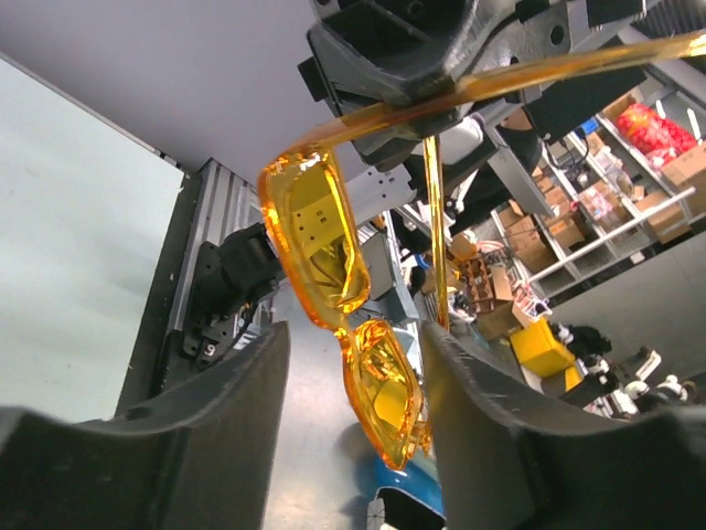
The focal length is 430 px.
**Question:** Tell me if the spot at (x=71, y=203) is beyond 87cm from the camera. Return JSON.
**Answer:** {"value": false}

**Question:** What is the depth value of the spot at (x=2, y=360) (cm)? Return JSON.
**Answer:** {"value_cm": 39.2}

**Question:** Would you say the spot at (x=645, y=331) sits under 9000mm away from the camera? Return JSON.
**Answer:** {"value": true}

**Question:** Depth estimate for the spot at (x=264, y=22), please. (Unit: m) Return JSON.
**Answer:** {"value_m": 0.632}

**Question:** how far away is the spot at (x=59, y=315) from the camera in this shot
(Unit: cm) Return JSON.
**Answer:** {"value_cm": 45.0}

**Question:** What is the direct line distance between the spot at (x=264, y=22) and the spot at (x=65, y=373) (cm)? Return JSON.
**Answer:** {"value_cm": 53.4}

